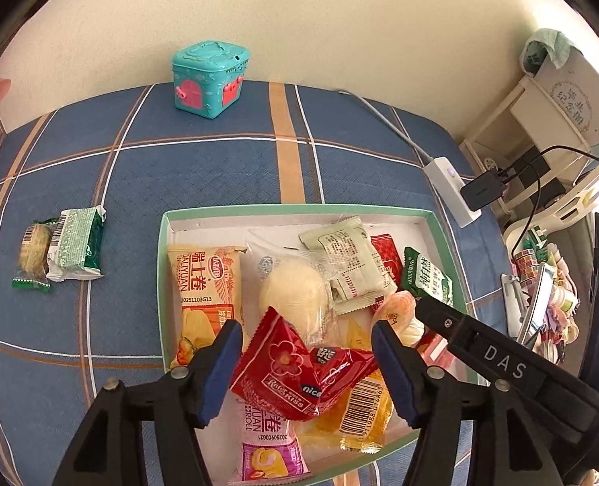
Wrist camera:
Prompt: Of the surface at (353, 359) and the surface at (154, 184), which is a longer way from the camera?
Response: the surface at (154, 184)

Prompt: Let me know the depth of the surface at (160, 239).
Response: roughly 168 mm

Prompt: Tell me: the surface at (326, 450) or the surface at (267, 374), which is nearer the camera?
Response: the surface at (267, 374)

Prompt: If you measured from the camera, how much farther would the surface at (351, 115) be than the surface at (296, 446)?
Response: roughly 225 mm

